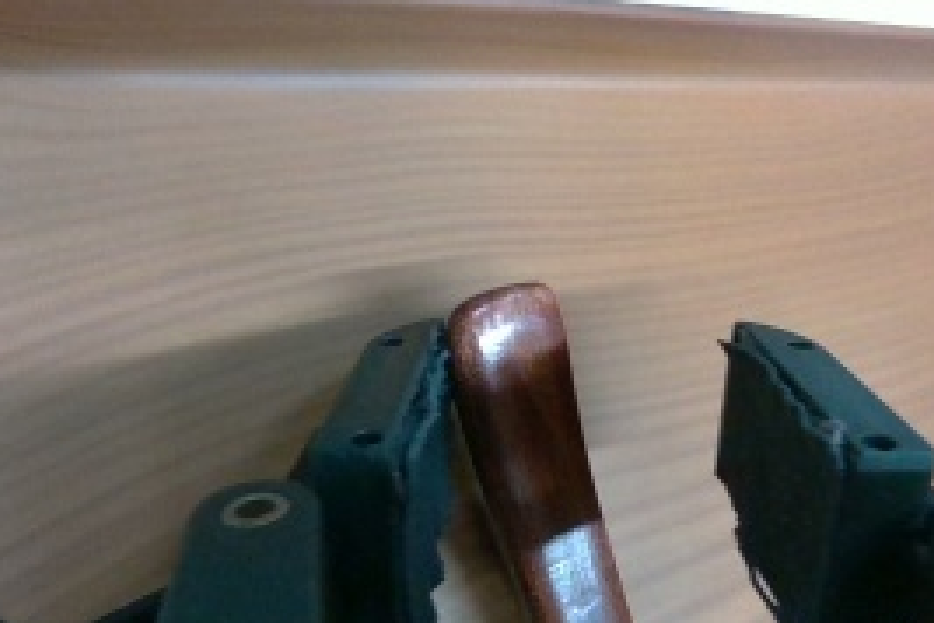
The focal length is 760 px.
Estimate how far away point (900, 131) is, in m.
0.179
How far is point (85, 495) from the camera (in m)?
0.086
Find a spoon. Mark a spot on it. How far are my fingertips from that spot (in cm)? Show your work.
Where the fingertips would meet: pixel (585, 374), depth ≈ 11.2 cm
Spoon: pixel (547, 502), depth ≈ 9.1 cm
Forward = object depth − fingertip depth = 9.1 − 11.2 = -2.1 cm
Right of the fingertips ≈ -0.6 cm
Down from the fingertips ≈ 1.5 cm
Distance = √(forward² + right² + down²) = √((-2.1)² + (-0.6)² + 1.5²) = 2.6 cm
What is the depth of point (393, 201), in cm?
11.0
